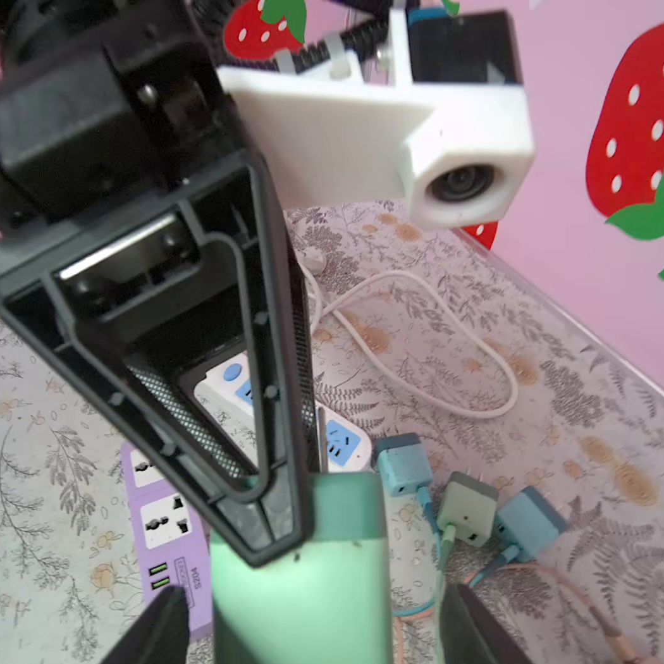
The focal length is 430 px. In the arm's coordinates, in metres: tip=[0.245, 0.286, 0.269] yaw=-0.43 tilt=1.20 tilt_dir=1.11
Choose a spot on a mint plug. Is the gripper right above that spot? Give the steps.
Mint plug: at (298, 630)
Spot straight below the gripper: (317, 615)
Offset right in the picture ≈ -0.004 m
Offset up in the picture ≈ -0.004 m
Picture right, in the arm's axes = (cos(yaw), sin(yaw)) = (cos(-0.43), sin(-0.43)) = (0.909, -0.417)
Picture up, in the arm's axes = (-sin(yaw), cos(yaw)) = (0.417, 0.909)
Move = offset right × picture right + offset up × picture up = -0.004 × (0.909, -0.417) + (-0.004) × (0.417, 0.909) = (-0.005, -0.002) m
Goal = tip + move = (0.245, 0.286) + (-0.005, -0.002) = (0.240, 0.284) m
Distance to move = √((-0.005)² + (-0.002)²) = 0.005 m
Lined up (within 0.02 m)? 0.005 < 0.02, so yes
